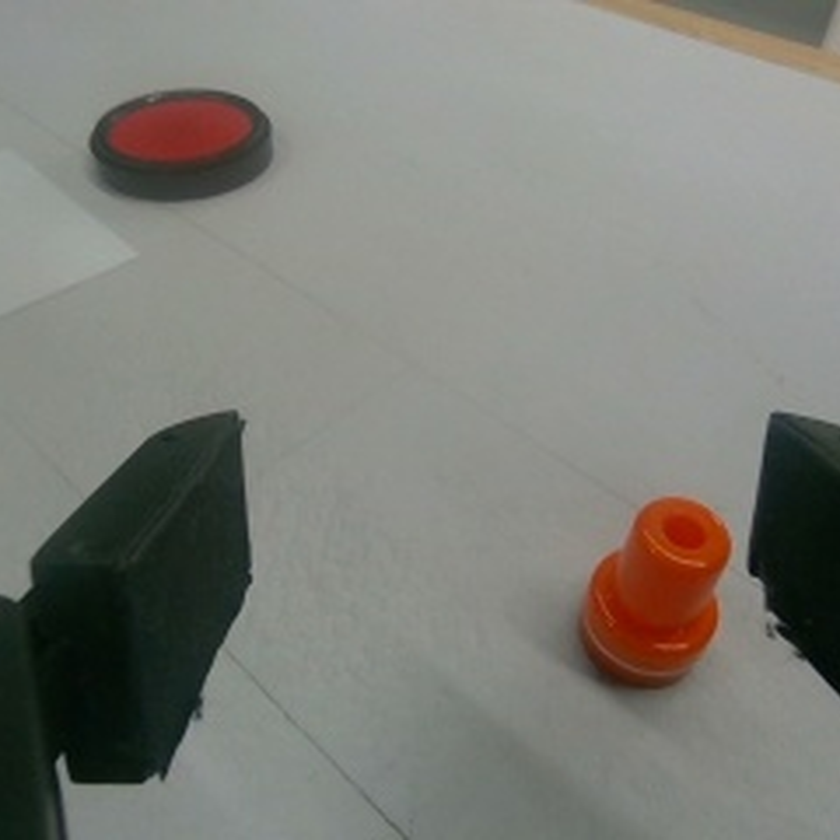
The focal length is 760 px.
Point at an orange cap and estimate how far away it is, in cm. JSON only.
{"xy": [649, 628], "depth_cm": 14.8}
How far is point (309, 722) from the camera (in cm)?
15.1
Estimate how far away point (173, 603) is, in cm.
7.5
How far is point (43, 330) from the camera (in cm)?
23.1
